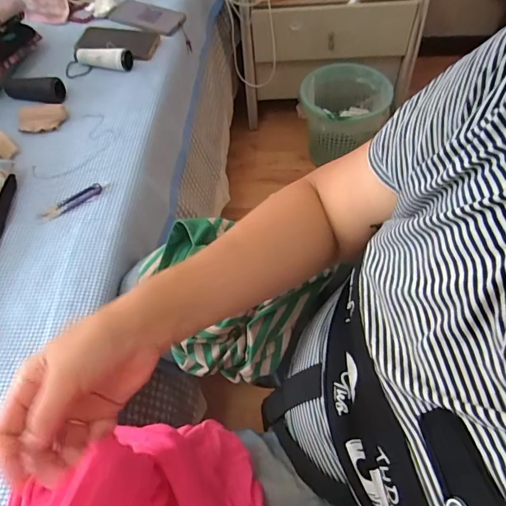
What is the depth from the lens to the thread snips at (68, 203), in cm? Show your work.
Opposite edges: (42, 218), (103, 185)
Real span parallel to the image plane ≈ 10.4 cm
Span in the image = √((103 − 42)² + (218 − 185)²) = 69 px
Focal length ≈ 410 px
Distance from the camera = focal length × real span ÷ span in the image = 410 × 10.4 ÷ 69 = 61.8 cm
